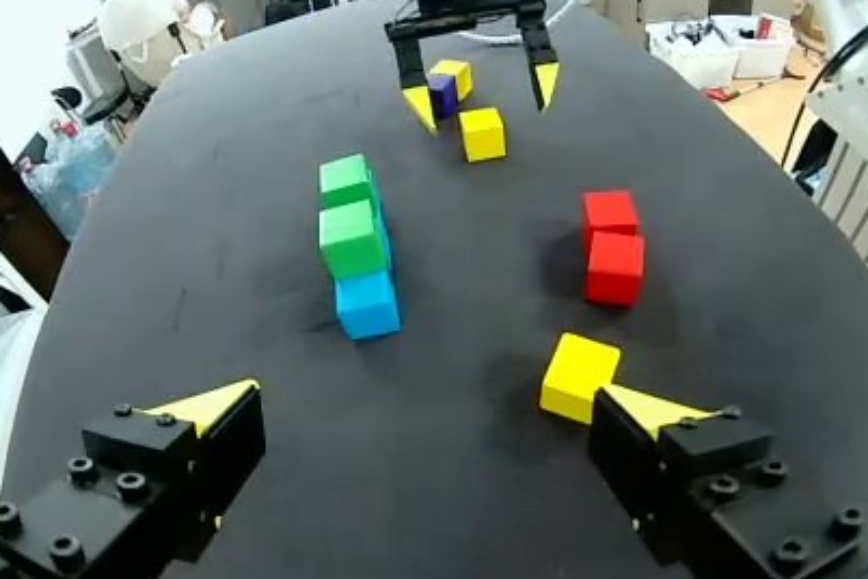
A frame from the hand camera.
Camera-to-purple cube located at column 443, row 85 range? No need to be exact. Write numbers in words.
Four hundred one millimetres.

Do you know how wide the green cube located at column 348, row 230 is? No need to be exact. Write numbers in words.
Thirty-four millimetres.

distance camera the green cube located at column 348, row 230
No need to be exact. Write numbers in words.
Two hundred forty-three millimetres.

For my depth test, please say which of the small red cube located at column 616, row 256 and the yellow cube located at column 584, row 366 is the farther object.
The small red cube.

